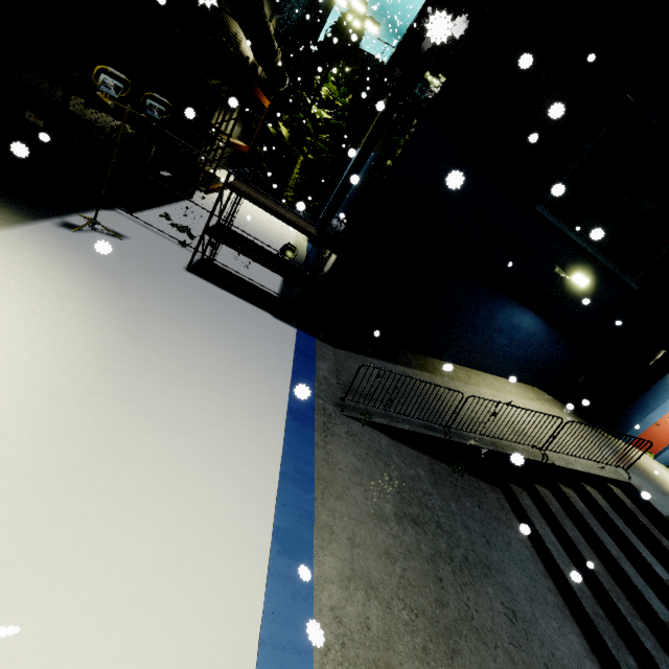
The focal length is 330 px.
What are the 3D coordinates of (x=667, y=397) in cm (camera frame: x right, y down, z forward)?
(1010, 192, 1015)

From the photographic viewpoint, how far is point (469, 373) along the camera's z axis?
9586 mm

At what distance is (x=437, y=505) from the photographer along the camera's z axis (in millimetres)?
5418

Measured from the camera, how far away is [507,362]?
9898 millimetres

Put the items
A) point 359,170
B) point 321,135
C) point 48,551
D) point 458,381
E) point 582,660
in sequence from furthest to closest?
point 321,135 → point 359,170 → point 458,381 → point 582,660 → point 48,551

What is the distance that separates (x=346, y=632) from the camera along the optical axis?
311 cm

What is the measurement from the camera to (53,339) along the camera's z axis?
398cm

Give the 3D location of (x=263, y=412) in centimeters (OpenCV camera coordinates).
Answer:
(-105, 115, 496)

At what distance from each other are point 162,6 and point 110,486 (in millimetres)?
11295

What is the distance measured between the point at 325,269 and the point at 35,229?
5.51 meters

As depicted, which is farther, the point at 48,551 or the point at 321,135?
the point at 321,135

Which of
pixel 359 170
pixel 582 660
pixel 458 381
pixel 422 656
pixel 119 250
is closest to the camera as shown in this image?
pixel 422 656

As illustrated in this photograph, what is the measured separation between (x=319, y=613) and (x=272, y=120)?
81.4 ft

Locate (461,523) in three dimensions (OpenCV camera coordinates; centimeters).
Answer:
(205, 304, 539)

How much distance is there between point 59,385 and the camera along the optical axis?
3551 millimetres

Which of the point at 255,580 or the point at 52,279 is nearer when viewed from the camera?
the point at 255,580

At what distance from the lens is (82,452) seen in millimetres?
3139

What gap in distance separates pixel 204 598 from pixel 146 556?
1.92 ft

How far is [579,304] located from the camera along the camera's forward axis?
9.16m

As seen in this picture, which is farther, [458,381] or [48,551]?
[458,381]

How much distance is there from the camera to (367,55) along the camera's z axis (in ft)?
84.1

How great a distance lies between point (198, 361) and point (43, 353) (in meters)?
1.80

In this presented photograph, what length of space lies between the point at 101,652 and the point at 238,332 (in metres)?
4.71
